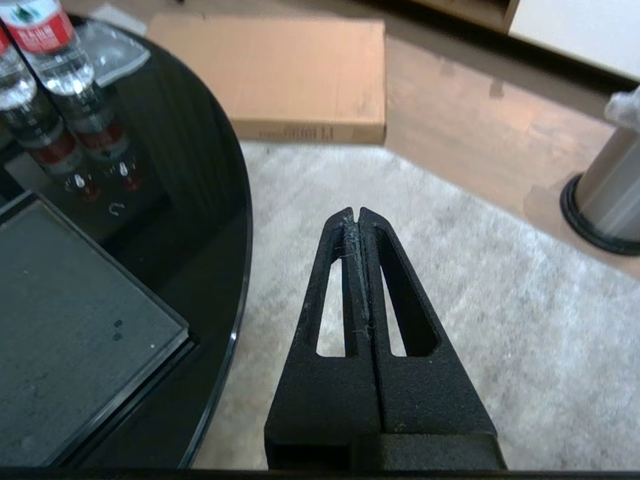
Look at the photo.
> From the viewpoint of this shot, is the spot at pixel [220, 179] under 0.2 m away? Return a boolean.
False
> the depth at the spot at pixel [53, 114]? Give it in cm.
Around 54 cm.
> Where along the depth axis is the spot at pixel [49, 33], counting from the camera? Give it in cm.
Around 49 cm.
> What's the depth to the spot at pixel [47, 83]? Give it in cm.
Around 55 cm.
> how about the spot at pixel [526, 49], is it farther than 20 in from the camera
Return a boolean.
True
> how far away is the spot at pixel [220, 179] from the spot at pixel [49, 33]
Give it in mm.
Around 263 mm.
